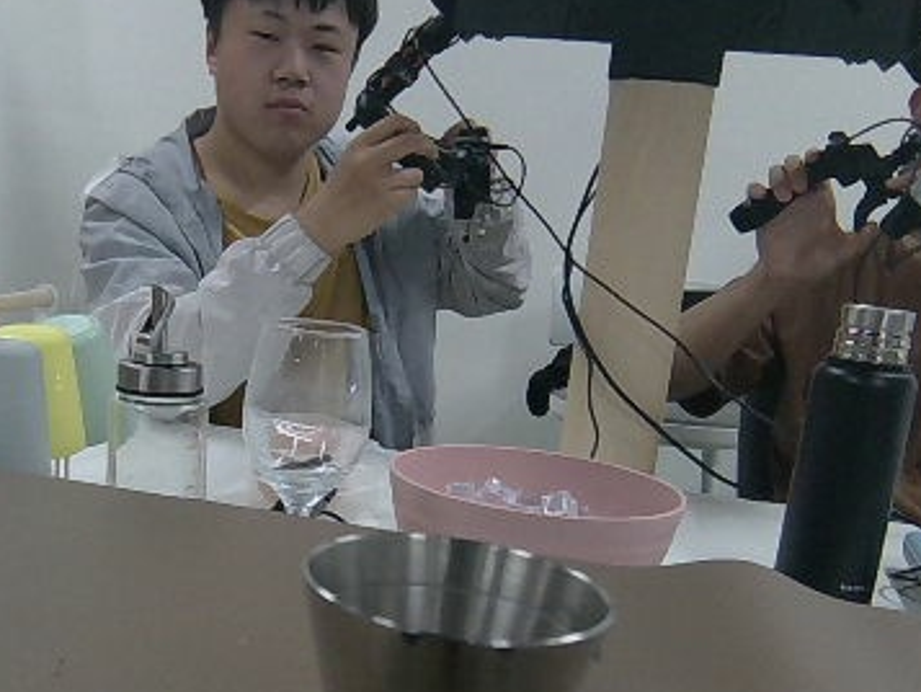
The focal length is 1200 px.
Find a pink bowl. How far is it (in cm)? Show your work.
Position in the image: (628, 533)
Opposite edges: (391, 475), (673, 527)
Span in pixels = √((673 - 391)² + (527 - 475)²) = 287 px
Actual span ≈ 17.8 cm
Depth = focal length × actual span / span in pixels = 1200 × 17.8 / 287 = 74.4 cm
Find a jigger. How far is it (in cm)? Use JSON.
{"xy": [457, 644], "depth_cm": 16.1}
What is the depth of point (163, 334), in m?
0.704
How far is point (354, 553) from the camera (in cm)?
19.7
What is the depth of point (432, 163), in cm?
123.6
